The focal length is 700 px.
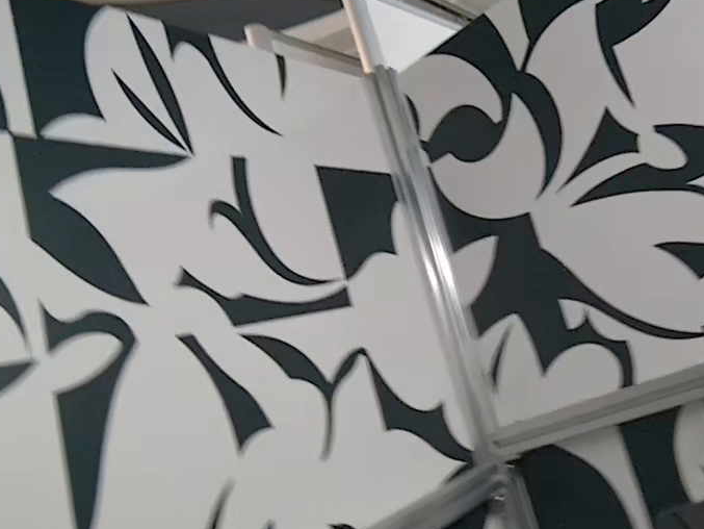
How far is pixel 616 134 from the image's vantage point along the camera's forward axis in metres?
0.746

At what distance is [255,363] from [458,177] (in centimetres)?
36.6

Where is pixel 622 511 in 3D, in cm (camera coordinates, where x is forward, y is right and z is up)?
(76.1, 31.0, -26.1)

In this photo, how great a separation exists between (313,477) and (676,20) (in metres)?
0.576

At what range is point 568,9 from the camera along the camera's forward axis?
2.551 ft

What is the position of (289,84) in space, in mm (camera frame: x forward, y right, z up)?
(845, -66, 201)

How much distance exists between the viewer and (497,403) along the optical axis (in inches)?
34.23

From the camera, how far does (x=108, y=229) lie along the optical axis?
2.047 ft

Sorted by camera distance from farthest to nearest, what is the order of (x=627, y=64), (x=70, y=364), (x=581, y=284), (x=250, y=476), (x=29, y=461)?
1. (x=581, y=284)
2. (x=627, y=64)
3. (x=250, y=476)
4. (x=70, y=364)
5. (x=29, y=461)

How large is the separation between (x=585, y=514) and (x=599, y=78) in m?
0.472

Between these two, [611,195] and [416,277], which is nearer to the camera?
[611,195]

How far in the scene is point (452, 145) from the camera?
2.948 ft

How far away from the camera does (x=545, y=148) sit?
0.807 m

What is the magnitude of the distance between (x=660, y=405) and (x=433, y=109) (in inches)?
17.76

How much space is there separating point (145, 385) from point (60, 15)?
1.037ft

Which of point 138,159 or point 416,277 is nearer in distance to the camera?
point 138,159

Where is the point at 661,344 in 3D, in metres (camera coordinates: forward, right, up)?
(0.723, 0.342, -0.081)

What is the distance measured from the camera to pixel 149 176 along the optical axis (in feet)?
2.196

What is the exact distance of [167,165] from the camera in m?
0.687

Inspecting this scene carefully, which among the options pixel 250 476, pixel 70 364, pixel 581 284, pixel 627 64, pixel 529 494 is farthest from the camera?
pixel 529 494

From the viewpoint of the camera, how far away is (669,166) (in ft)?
2.320

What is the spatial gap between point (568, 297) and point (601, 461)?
18.0 centimetres

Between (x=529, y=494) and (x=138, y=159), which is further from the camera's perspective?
(x=529, y=494)
